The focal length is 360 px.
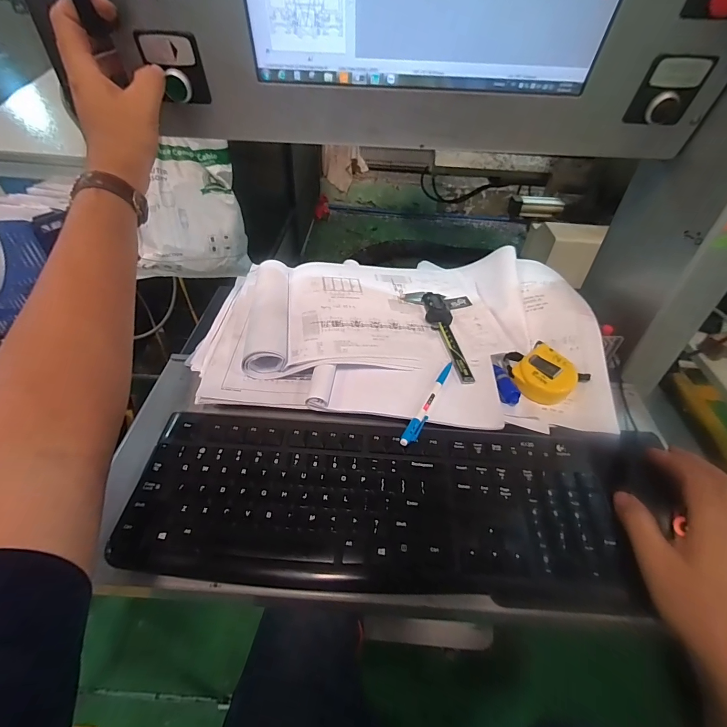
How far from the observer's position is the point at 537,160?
77.92 inches

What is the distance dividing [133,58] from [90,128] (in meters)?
0.10

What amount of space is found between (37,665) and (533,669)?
125.0 centimetres

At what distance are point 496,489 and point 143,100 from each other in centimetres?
49.3

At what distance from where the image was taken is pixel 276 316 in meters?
0.47

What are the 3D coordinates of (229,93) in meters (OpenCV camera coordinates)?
(-0.144, -0.291, 0.392)

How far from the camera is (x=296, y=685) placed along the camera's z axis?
549mm

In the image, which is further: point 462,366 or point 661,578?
point 462,366

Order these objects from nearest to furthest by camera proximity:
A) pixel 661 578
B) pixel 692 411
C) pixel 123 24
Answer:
1. pixel 661 578
2. pixel 123 24
3. pixel 692 411

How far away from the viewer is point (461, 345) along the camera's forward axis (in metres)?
0.47

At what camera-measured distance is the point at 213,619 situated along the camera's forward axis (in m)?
1.16

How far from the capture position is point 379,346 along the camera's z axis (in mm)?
446

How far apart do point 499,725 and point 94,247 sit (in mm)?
1379

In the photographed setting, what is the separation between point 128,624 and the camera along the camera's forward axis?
1182mm

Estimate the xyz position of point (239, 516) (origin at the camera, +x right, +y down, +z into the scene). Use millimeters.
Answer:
(-109, 135, 320)

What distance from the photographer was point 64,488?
256 millimetres

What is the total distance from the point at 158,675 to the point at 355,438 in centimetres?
130.0

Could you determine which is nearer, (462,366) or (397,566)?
(397,566)

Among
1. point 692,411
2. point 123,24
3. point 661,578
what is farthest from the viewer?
point 692,411

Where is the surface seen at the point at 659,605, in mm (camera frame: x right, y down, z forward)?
(228, 187, 280)

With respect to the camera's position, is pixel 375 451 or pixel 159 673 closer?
pixel 375 451

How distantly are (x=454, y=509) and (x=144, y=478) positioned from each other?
11.47 inches

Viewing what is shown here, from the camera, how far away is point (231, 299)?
0.56 metres
